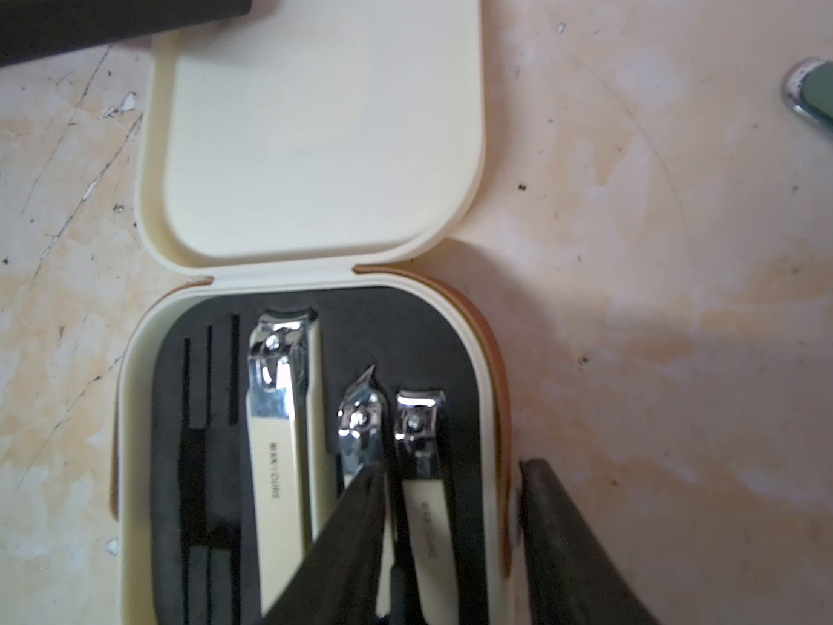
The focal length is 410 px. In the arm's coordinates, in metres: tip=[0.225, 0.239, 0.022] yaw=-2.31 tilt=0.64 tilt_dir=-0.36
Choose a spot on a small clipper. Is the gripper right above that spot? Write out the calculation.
Small clipper: pixel (418, 406)
Going straight down, the gripper lands at: (448, 499)
Offset right in the image ~ -0.006 m
Offset up in the image ~ 0.020 m
Image right, in the arm's axes = (cos(yaw), sin(yaw)) = (cos(-2.31), sin(-2.31)) = (-0.674, -0.739)
Image up, in the arm's axes = (-sin(yaw), cos(yaw)) = (0.739, -0.674)
Move = offset right * image right + offset up * image up = -0.006 * (-0.674, -0.739) + 0.020 * (0.739, -0.674) = (0.019, -0.009) m
Goal = tip + move = (0.225, 0.239) + (0.019, -0.009) = (0.244, 0.230) m
Length of the move = sqrt(0.019**2 + (-0.009)**2) = 0.021 m
Lined up (within 0.02 m)? 0.021 >= 0.02, so no
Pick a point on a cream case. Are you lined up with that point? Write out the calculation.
Cream case: pixel (314, 134)
Going straight down, the gripper lands at: (448, 499)
Offset right in the image ~ -0.043 m
Offset up in the image ~ 0.090 m
Image right, in the arm's axes = (cos(yaw), sin(yaw)) = (cos(-2.31), sin(-2.31)) = (-0.674, -0.739)
Image up, in the arm's axes = (-sin(yaw), cos(yaw)) = (0.739, -0.674)
Move = offset right * image right + offset up * image up = -0.043 * (-0.674, -0.739) + 0.090 * (0.739, -0.674) = (0.095, -0.029) m
Goal = tip + move = (0.225, 0.239) + (0.095, -0.029) = (0.320, 0.210) m
Length of the move = sqrt(0.095**2 + (-0.029)**2) = 0.099 m
Lined up (within 0.02 m)? 0.099 >= 0.02, so no
